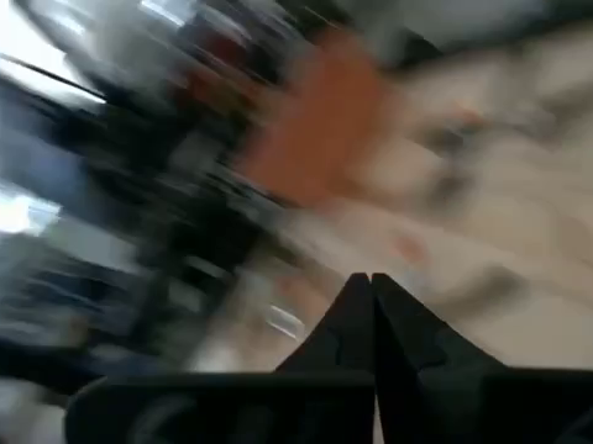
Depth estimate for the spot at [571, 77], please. Around 32.2 cm.
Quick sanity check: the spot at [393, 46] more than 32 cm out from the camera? Yes.
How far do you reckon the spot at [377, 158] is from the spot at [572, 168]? Around 28.3 cm.
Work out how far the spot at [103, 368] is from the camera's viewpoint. Around 74.1 cm.
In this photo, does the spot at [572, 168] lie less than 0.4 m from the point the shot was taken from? Yes.
